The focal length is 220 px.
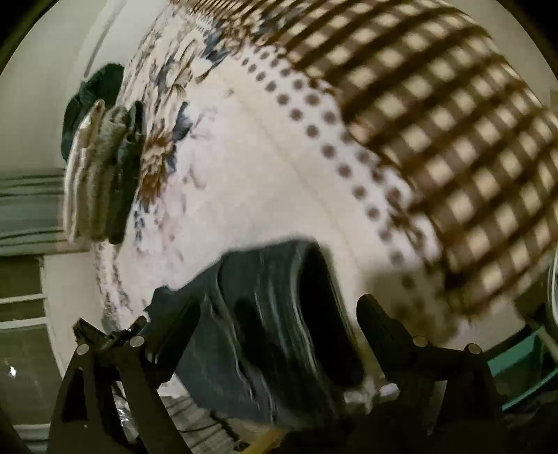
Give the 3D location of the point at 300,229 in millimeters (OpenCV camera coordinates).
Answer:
(23, -7, 206)

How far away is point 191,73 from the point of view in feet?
0.909

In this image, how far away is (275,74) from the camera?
19.1 cm

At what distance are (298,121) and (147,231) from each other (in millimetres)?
369

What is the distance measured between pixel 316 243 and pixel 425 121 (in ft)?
0.501

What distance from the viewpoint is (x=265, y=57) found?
0.195 m

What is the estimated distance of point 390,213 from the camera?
6.49 inches

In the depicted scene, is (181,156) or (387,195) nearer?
(387,195)

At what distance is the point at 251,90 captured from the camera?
8.30 inches

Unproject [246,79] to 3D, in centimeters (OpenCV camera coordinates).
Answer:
(-3.8, -19.5, 21.4)

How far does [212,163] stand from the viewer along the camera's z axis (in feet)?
0.834

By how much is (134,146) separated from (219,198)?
1.066ft

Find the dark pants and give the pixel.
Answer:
(272, 314)

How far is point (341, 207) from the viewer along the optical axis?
0.186 metres

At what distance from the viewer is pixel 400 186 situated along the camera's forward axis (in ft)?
0.514

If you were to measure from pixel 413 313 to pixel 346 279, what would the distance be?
7.3 cm

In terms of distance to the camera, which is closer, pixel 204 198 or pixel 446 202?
pixel 446 202

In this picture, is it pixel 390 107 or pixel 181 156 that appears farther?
pixel 181 156
